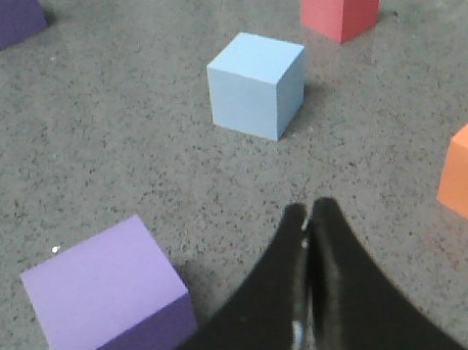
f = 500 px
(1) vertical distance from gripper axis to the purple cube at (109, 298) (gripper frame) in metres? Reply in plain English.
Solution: The up/down offset of the purple cube at (109, 298) from the tool axis, in the gripper's own frame, is 0.101 metres down.
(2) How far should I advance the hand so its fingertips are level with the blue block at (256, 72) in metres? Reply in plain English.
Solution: Along the gripper's pointing direction, the blue block at (256, 72) lies ahead of the fingertips by 0.273 metres.
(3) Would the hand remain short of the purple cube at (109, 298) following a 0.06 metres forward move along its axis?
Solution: Yes.
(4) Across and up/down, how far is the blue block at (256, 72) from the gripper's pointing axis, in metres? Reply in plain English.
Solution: The alignment correction needed for the blue block at (256, 72) in the gripper frame is 0.046 metres left and 0.044 metres down.
